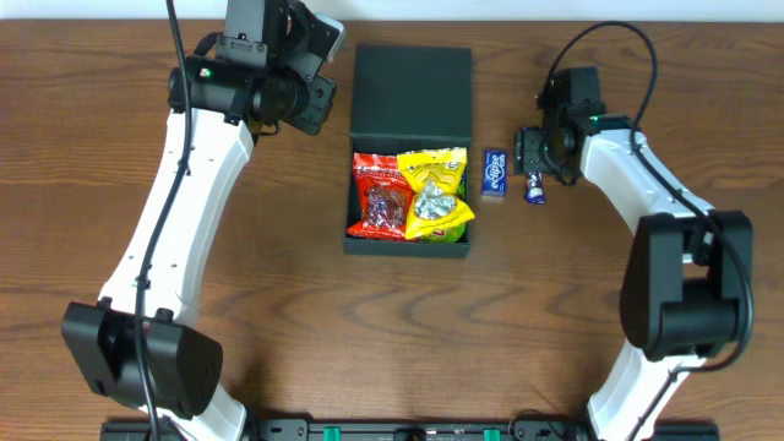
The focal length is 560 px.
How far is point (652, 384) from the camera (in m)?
0.562
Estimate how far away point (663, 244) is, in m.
0.478
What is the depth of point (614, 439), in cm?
65.2
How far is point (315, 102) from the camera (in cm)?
65.5
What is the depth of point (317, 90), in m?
0.651
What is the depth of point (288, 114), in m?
0.636
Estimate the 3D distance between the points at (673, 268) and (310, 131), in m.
0.412
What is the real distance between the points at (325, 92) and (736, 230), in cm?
43.9
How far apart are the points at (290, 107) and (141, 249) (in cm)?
25.3
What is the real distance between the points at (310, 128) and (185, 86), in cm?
19.7
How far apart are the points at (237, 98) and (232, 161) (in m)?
0.054
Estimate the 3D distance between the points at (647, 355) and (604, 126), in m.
0.270
